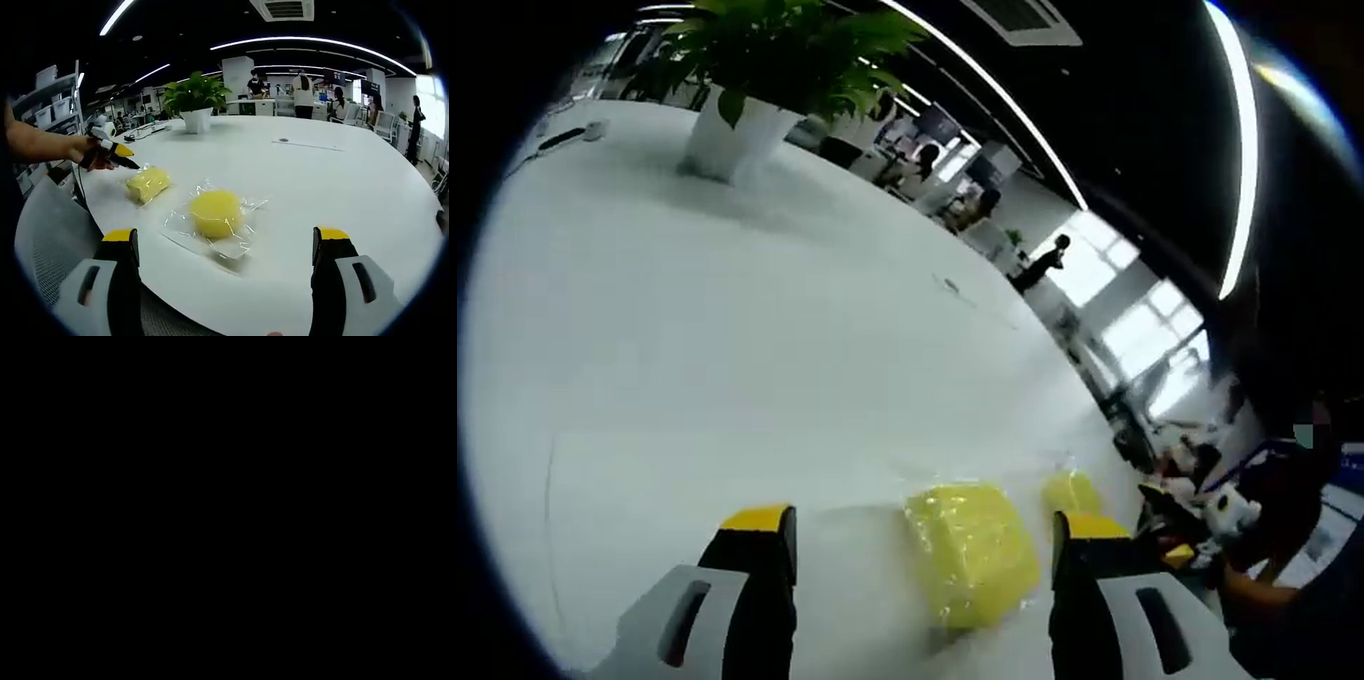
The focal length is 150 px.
**Please identify which of the round block near <214, 212> and point <102, 175> is nearest the camera.
(A) point <102, 175> (B) the round block near <214, 212>**
(B) the round block near <214, 212>

**Please identify which of the rectangular block near <147, 184> and the flat sheet near <308, 145> is nearest the camera.
(A) the flat sheet (B) the rectangular block**
(B) the rectangular block

**Please identify which of the white table near <337, 182> and the potted plant near <196, 119> is nearest the camera.
(A) the potted plant (B) the white table**
(B) the white table

